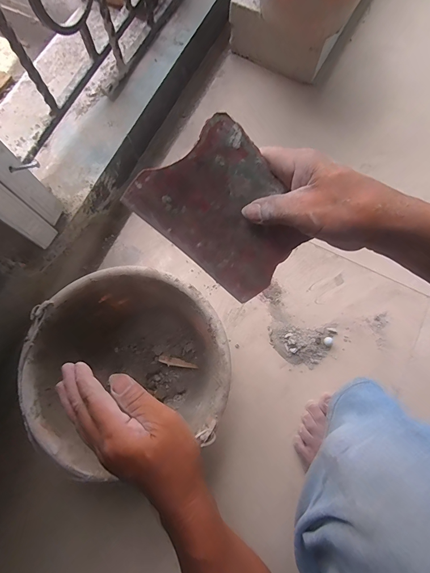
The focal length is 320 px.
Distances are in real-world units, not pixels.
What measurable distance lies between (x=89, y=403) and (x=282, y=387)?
1.136 feet

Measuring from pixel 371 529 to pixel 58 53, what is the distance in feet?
2.59

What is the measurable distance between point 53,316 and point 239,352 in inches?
11.56

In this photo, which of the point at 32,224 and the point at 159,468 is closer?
the point at 159,468

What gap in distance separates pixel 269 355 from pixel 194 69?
0.59 meters

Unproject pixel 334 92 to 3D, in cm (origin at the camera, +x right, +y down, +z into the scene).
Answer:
(28.5, -46.2, 75.5)

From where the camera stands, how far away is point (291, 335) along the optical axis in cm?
53.9

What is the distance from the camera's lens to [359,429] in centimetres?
21.7

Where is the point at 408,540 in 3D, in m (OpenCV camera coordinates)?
(0.096, 0.126, 0.157)

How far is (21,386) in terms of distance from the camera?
0.38 meters

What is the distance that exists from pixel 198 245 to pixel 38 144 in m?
0.33

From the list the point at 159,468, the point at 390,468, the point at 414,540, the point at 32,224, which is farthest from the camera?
the point at 32,224

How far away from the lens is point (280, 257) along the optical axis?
0.32 meters

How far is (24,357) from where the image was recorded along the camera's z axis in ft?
1.25

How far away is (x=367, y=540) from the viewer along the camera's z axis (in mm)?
168

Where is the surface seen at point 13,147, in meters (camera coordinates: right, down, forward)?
(-0.343, -0.237, 0.538)

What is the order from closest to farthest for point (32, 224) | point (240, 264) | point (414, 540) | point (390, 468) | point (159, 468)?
point (414, 540)
point (390, 468)
point (159, 468)
point (240, 264)
point (32, 224)

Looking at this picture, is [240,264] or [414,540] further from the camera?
[240,264]

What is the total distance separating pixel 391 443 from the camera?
7.67 inches

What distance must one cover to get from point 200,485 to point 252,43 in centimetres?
77.0

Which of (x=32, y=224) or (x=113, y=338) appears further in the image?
(x=113, y=338)

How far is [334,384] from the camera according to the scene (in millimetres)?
530

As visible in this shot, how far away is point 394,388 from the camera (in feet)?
1.72
